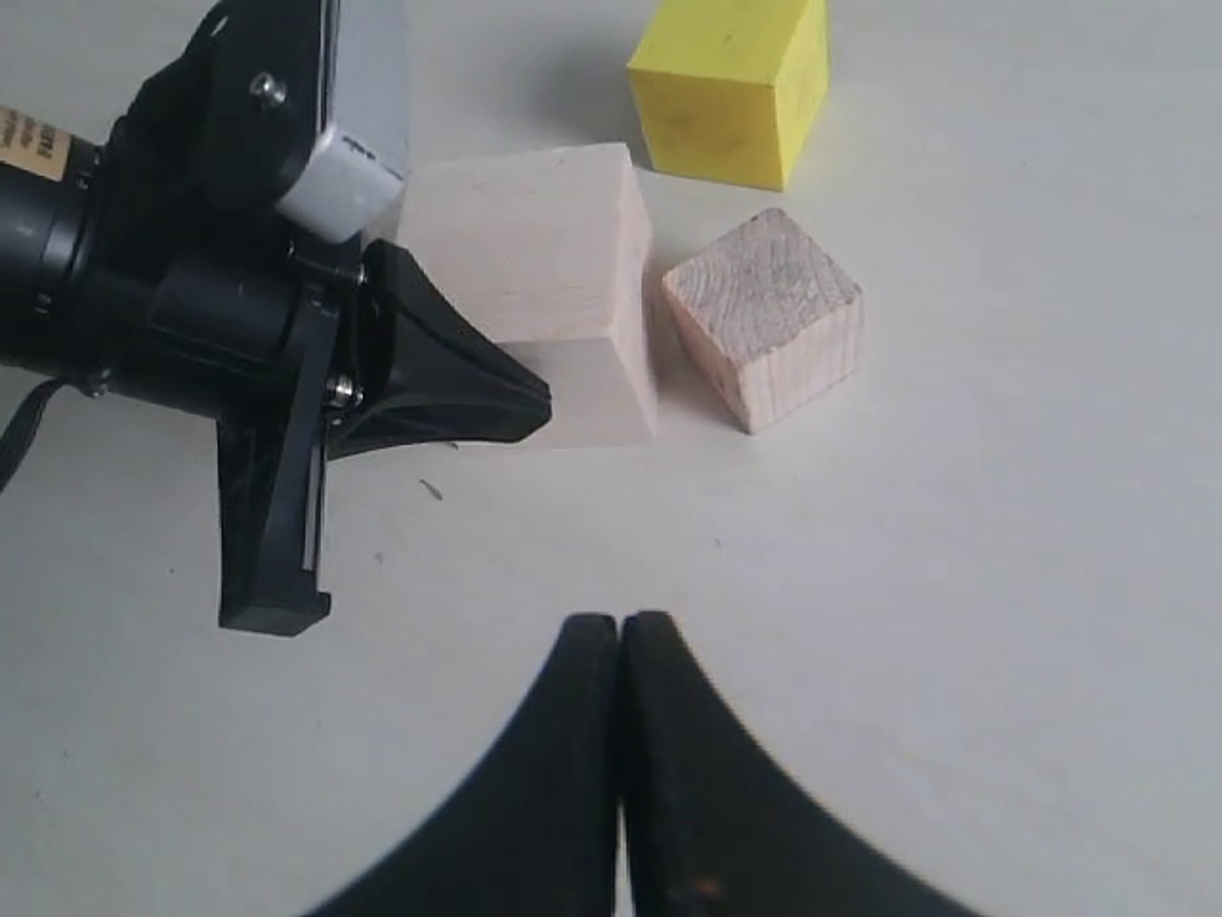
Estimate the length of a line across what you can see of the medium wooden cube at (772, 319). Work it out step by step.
Real span ≈ 6.9 cm
Edges: (718, 237), (822, 393)
Apparent span = √((822 − 718)² + (393 − 237)²) = 187 px
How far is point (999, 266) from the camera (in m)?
0.355
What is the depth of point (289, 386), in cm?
23.6
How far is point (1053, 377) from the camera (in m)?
0.331
